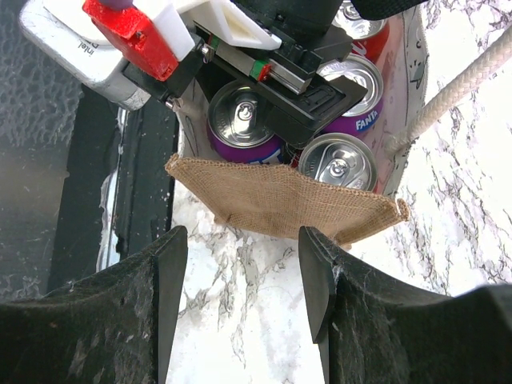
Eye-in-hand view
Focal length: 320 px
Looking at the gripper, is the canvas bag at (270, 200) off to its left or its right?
right

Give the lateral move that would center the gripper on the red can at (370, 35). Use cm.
right: 9.6 centimetres

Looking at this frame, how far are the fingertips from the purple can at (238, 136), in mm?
93 millimetres

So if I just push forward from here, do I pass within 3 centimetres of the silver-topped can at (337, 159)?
no

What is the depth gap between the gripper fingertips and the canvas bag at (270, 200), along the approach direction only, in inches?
1.9 inches

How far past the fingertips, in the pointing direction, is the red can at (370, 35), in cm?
16.2 centimetres

